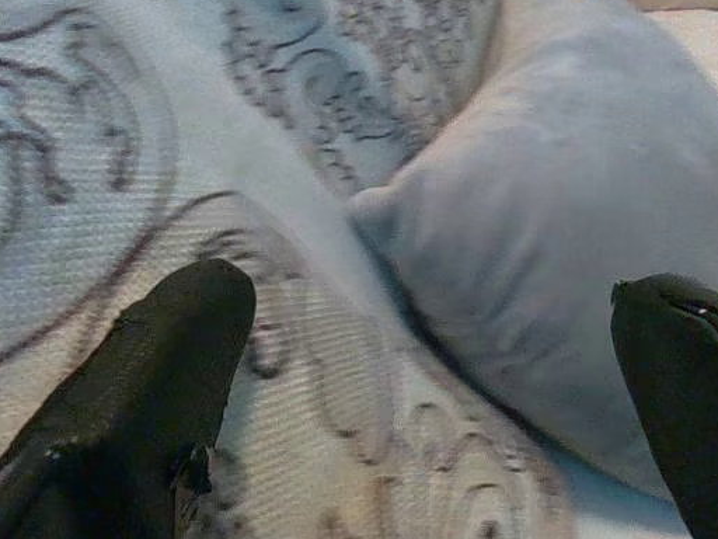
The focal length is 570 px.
Given pixel 150,344 and pixel 526,333, the farther one from the lens is pixel 526,333.
Given pixel 153,476 and pixel 297,503, the farther one from the lens is pixel 297,503.
Given pixel 128,195 and pixel 292,125, the farther one from the lens is pixel 292,125.
